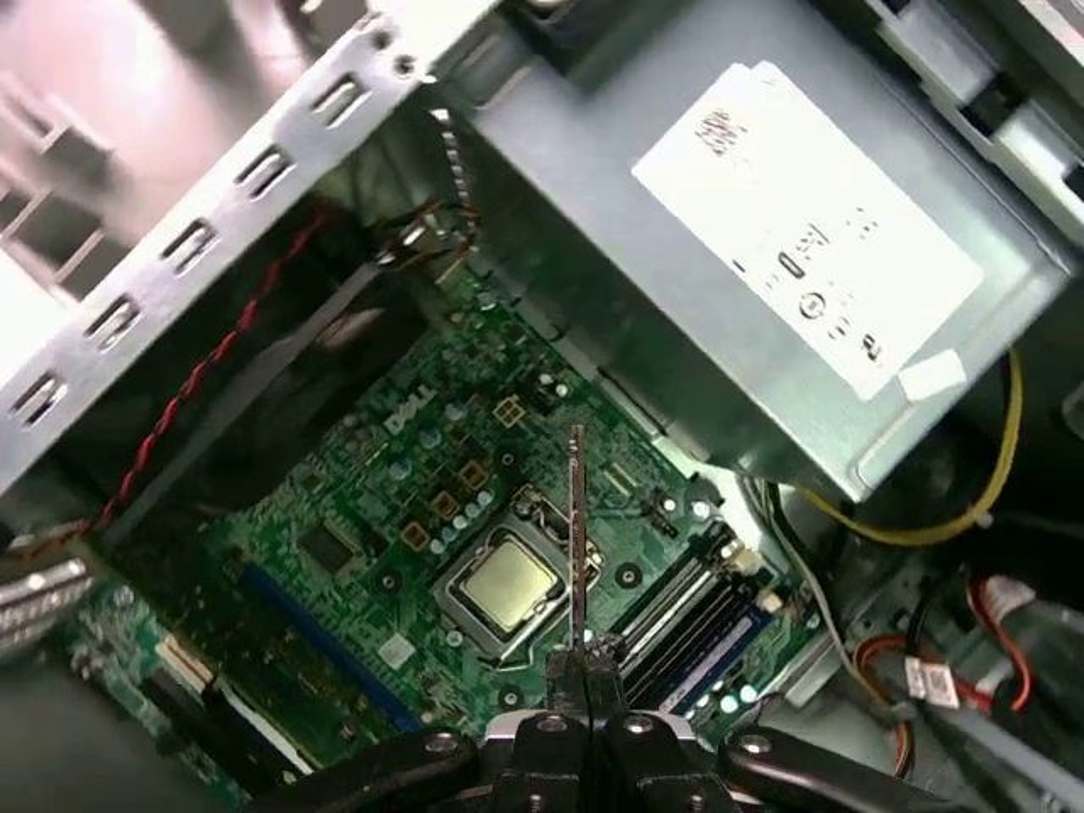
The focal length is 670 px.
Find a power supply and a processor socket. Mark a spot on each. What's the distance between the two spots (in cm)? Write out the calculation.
Power supply: at (771, 254), depth ~ 15.9 cm
Processor socket: at (510, 586), depth ~ 29.3 cm
Gap in the image plane ~ 13.2 cm
Depth gap = 29.3 - 15.9 = 13.4 cm
Total distance = sqrt(gap in the image plane**2 + depth gap**2) = sqrt(13.2**2 + 13.4**2) = 18.8 cm
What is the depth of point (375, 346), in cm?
23.5
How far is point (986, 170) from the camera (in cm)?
15.9
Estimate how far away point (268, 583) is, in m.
0.292
